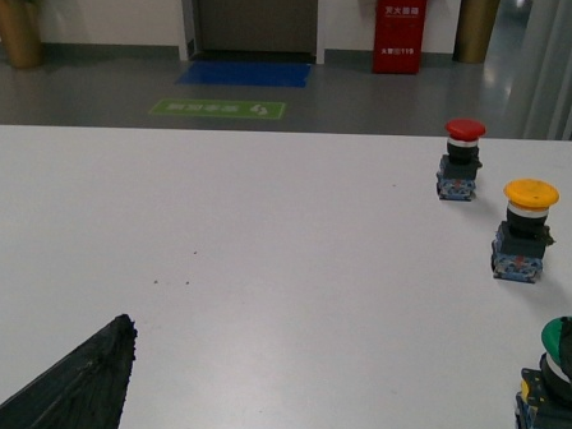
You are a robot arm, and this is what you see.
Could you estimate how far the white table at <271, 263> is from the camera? The depth is 417 millimeters.
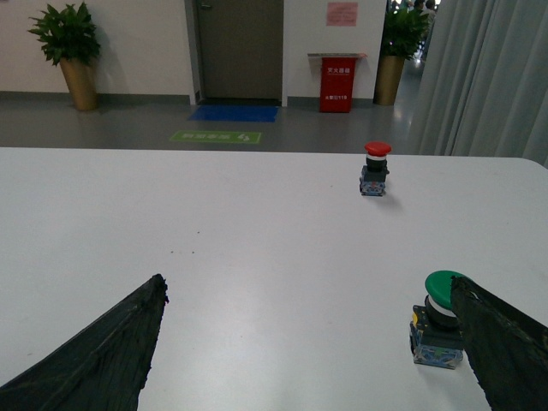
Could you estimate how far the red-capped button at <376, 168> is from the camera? The depth is 492 millimeters.
